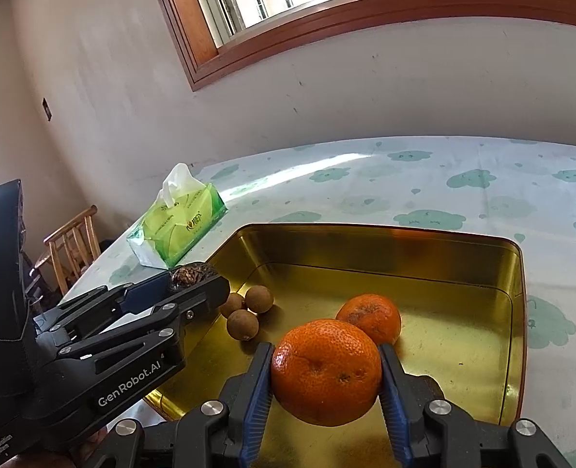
[INFO] depth of the spot at pixel (502,84) (centimeters): 39.9
[INFO] estimated depth of the spot at pixel (167,95) (centimeters): 91.2
[INFO] dist the spot at pixel (79,281) to the spot at pixel (171,391) (centimeters): 44.4
[INFO] camera distance difference the spot at pixel (213,39) vs the spot at pixel (79,281) (centimeters): 28.1
